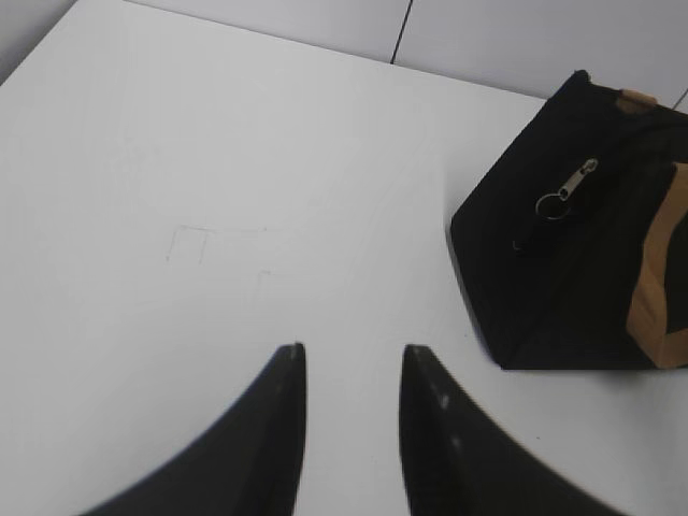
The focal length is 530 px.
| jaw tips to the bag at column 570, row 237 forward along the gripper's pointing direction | 189 mm |
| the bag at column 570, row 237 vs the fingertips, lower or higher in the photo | Higher |
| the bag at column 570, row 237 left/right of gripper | Right |
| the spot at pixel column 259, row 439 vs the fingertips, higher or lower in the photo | Lower |
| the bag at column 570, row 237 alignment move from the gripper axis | 126 mm to the right; 32 mm down |
